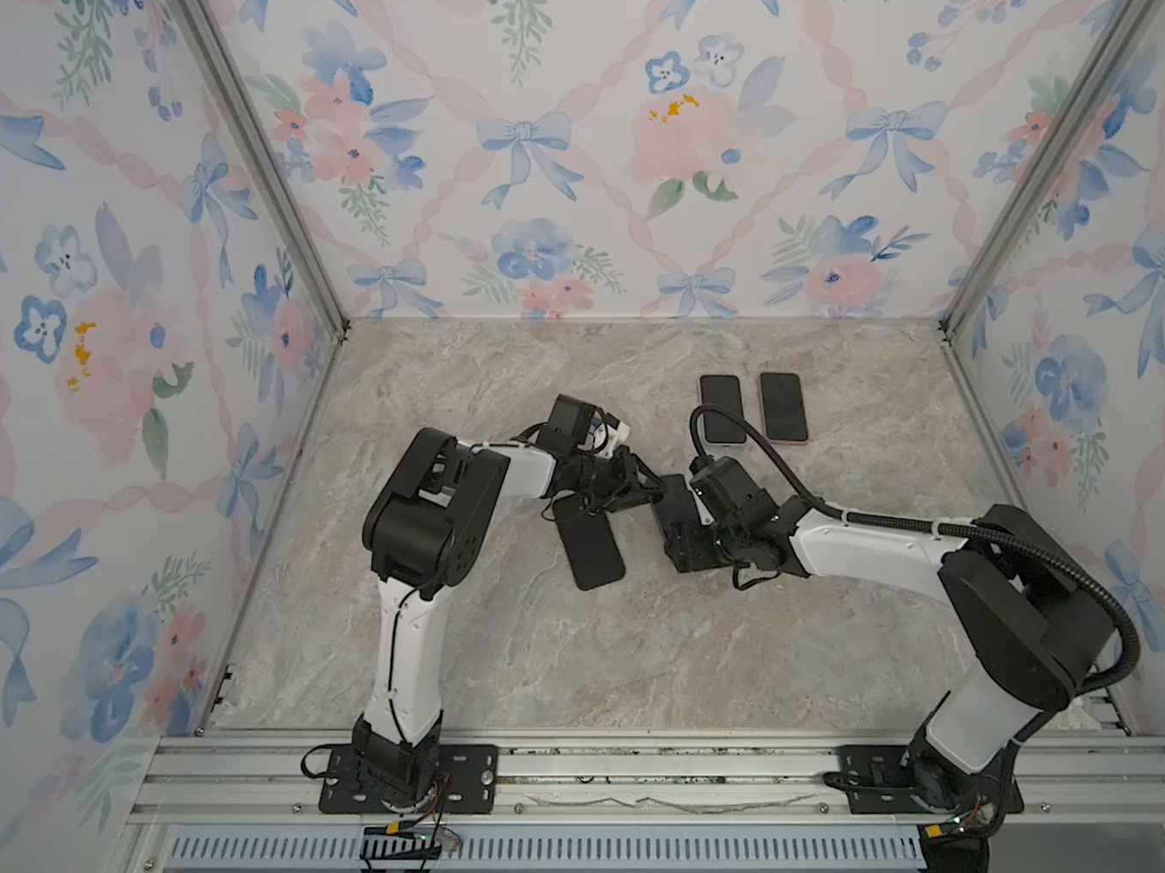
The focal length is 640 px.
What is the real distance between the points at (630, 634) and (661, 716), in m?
0.108
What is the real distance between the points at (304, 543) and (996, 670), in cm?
87.7
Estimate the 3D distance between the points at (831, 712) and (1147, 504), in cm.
48.5
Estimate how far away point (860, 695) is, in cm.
82.3
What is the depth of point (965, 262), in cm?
116.6
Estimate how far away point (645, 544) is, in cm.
95.4
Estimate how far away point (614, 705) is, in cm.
81.4
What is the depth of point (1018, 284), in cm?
108.6
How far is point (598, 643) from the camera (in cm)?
86.2
